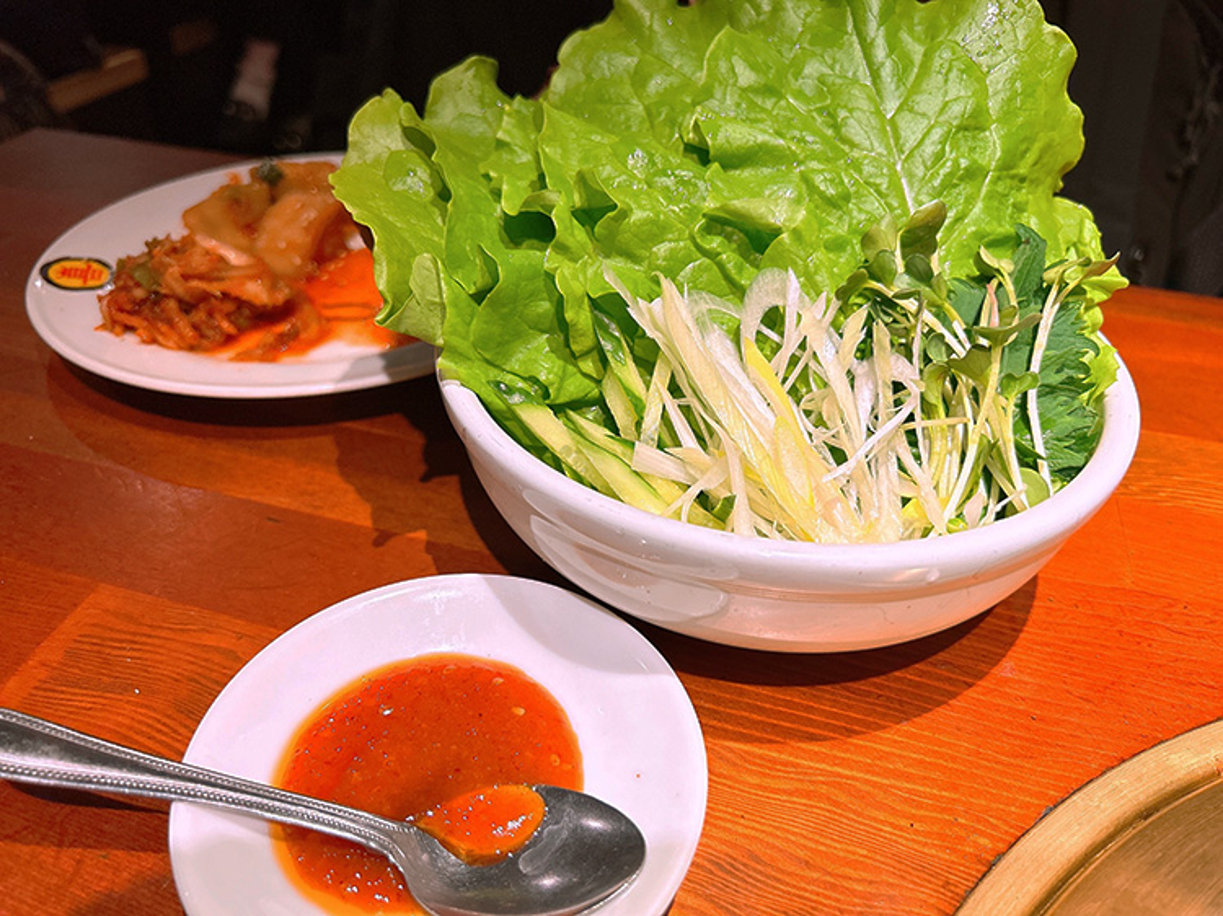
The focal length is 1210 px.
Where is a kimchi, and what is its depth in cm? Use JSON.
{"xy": [250, 269], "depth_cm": 44.7}
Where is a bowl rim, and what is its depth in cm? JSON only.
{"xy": [811, 551], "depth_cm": 26.5}
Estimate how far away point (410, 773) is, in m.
0.284
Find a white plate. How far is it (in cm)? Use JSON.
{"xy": [478, 625], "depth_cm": 31.5}
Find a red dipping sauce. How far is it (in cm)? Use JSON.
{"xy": [423, 771], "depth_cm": 28.4}
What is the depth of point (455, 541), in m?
0.366
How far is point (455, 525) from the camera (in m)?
0.372
